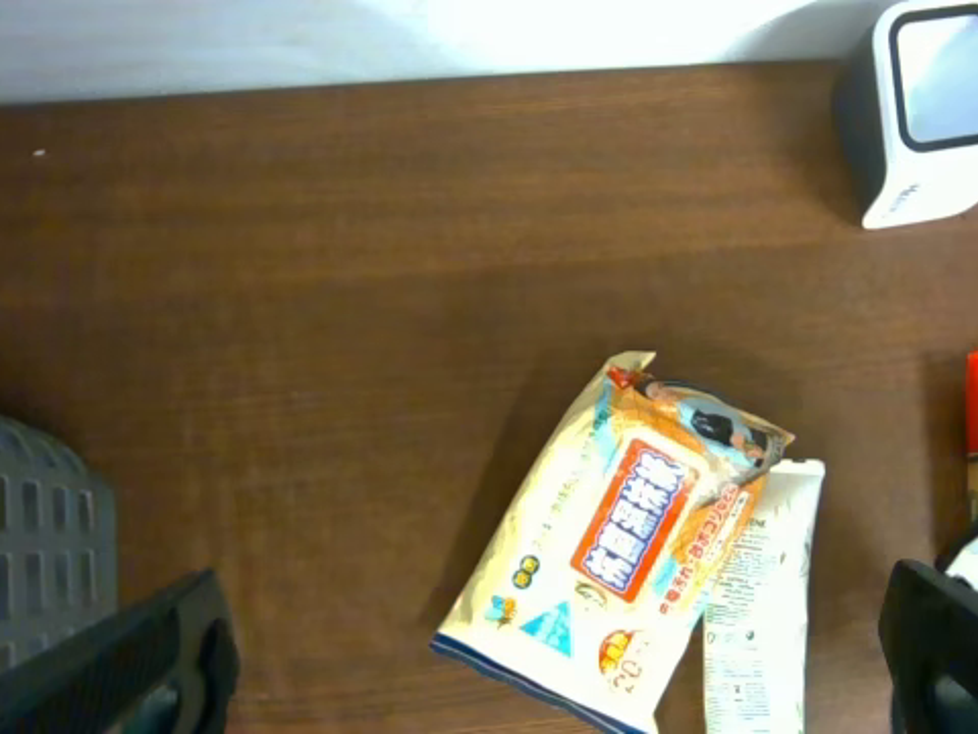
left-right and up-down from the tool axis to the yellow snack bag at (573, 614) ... 0.3 inches to the right / 8.4 inches down
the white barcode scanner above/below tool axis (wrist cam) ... 1.9 inches up
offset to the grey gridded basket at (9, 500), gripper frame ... 9.9 inches to the left / 4.4 inches down / 6.7 inches forward
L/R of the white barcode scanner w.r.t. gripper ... right
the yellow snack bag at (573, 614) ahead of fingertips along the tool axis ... 7.9 inches
